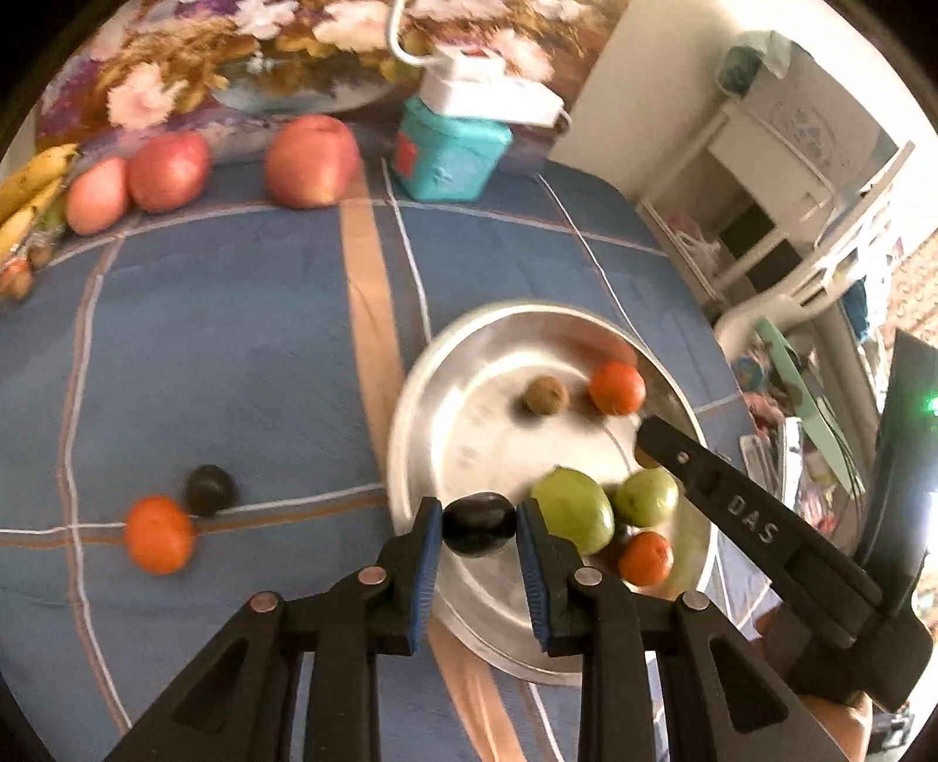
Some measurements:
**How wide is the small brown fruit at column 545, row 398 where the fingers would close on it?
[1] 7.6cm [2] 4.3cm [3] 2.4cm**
[3]

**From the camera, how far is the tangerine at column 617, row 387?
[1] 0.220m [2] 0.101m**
[1]

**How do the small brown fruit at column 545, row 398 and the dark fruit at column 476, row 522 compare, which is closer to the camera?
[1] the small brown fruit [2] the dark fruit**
[2]

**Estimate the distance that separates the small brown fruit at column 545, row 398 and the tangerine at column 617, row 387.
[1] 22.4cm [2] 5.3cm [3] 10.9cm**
[2]

